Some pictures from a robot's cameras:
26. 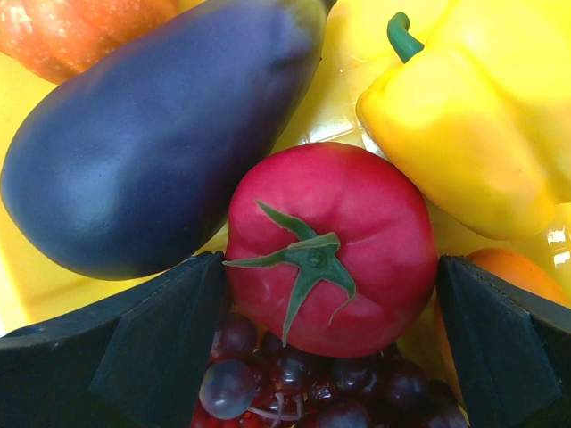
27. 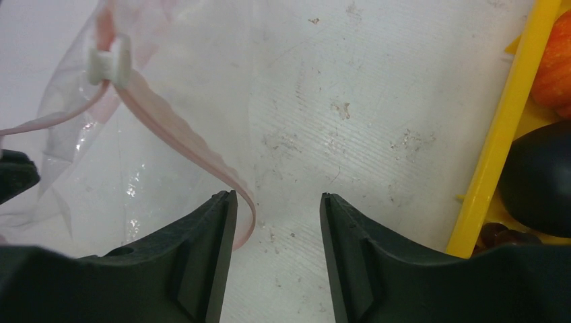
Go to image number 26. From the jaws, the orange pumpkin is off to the left as seen in the photo.
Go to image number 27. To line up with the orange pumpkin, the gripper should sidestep right.
